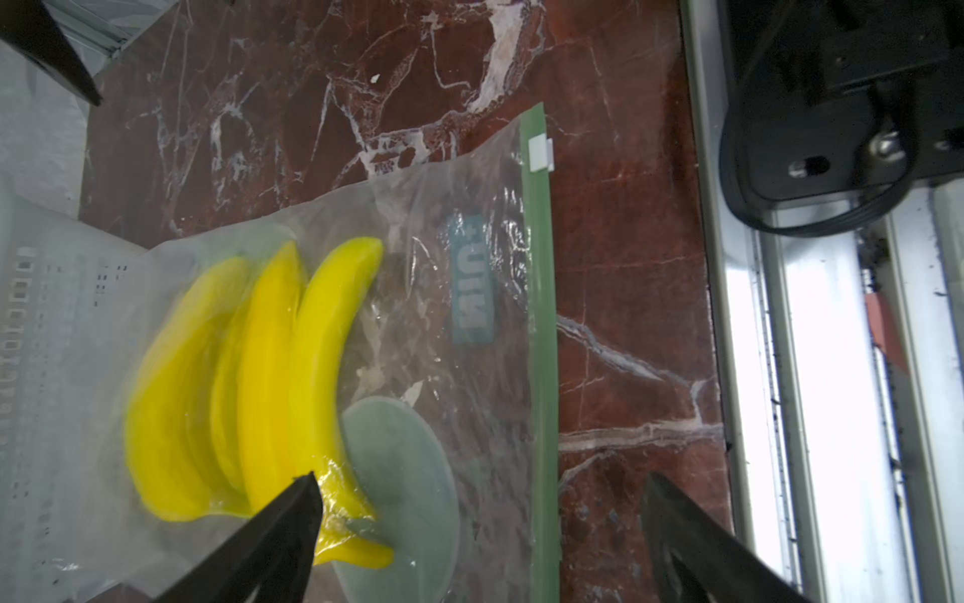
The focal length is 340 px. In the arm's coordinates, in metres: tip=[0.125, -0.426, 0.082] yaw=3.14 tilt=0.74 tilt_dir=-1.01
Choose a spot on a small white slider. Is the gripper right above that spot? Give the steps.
Small white slider: at (540, 151)
Where the gripper would land: (544, 436)
Gap right in the image ≈ 0.007 m
Gap up in the image ≈ 0.119 m
Image right, in the arm's axes = (cos(yaw), sin(yaw)) = (cos(3.14), sin(3.14)) = (-1.000, 0.002)
Image up, in the arm's axes = (-sin(yaw), cos(yaw)) = (-0.002, -1.000)
Move = gap right × image right + gap up × image up = 0.007 × (-1.000, 0.002) + 0.119 × (-0.002, -1.000) = (-0.007, -0.119) m
New position = tip + move = (0.125, -0.426) + (-0.007, -0.119) = (0.118, -0.545) m
Distance to move = √((-0.007)² + (-0.119)²) = 0.119 m
Lined up (within 0.02 m)? 0.119 ≥ 0.02, so no
